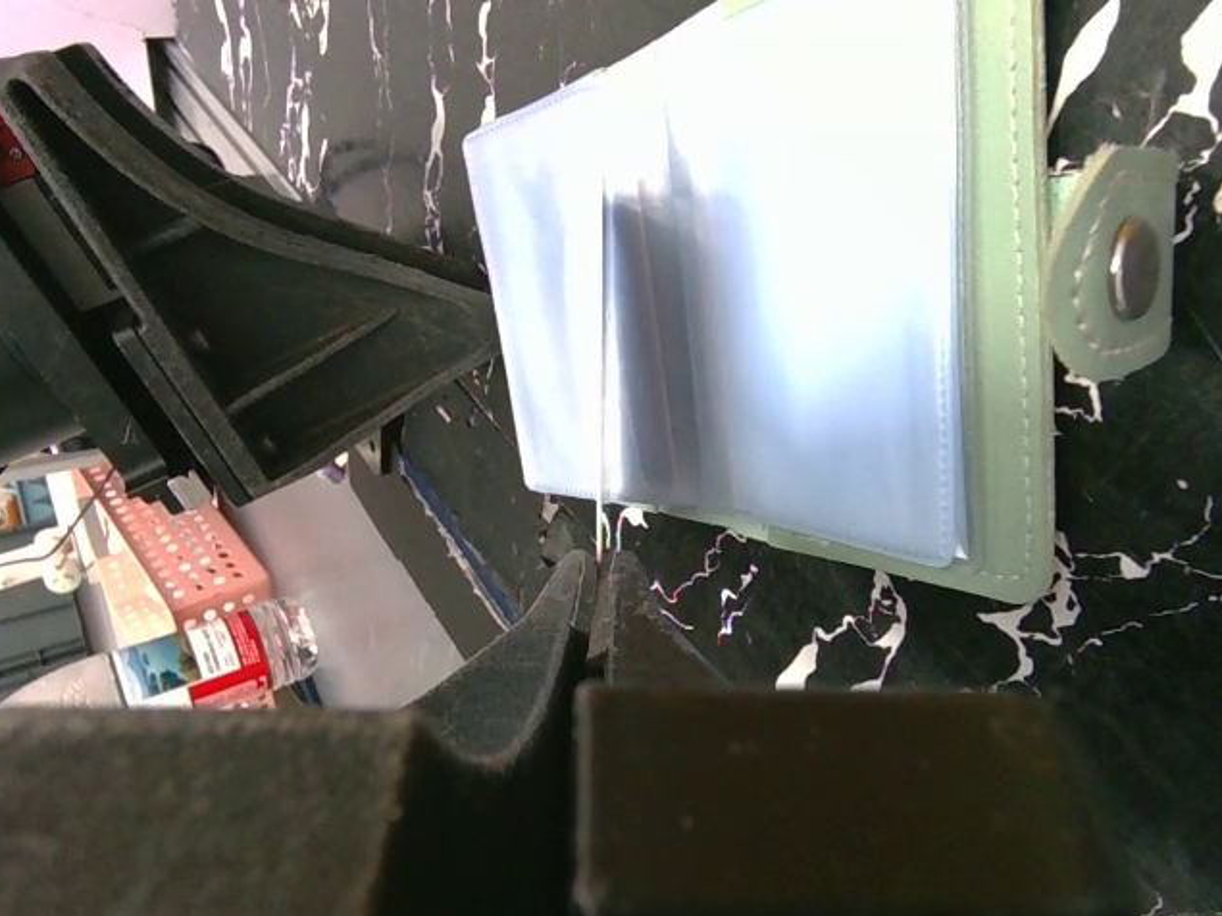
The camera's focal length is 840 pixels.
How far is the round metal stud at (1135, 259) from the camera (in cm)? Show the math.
Actual size ≈ 1.2 cm
Endpoints: (1129, 320), (1140, 221)
Size in pixels = √((1140 - 1129)² + (320 - 221)²) = 100 px
Depth = focal length × actual size / size in pixels = 840 × 1.2 / 100 = 10.1 cm
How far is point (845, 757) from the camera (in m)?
0.032
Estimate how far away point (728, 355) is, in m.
0.165
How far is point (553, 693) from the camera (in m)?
0.081
